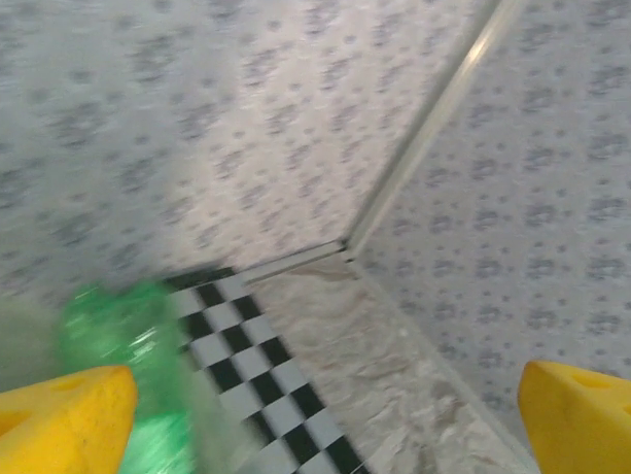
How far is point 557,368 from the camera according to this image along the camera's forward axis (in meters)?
0.08

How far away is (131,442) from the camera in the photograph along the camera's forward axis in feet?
0.56

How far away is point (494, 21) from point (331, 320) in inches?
21.12

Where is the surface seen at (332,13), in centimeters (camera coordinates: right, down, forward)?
(1.9, -24.1, 43.3)

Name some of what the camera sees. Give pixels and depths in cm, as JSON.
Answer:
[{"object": "green bottle", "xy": [118, 342], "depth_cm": 19.1}]

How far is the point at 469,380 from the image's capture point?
776 mm

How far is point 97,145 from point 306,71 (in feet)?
0.79

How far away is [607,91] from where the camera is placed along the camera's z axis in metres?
0.53

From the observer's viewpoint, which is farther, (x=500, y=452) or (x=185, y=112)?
(x=500, y=452)

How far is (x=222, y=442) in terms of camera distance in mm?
211

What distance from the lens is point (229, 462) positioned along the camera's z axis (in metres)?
0.21

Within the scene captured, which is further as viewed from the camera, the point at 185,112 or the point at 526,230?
the point at 526,230

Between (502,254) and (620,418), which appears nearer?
(620,418)

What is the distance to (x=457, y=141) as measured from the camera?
0.69 m

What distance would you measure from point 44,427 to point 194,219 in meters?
0.49

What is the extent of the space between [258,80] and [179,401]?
1.135ft

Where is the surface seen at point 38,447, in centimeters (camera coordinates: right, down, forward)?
(-4.5, 3.4, 6.5)

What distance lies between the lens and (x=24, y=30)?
0.913 feet
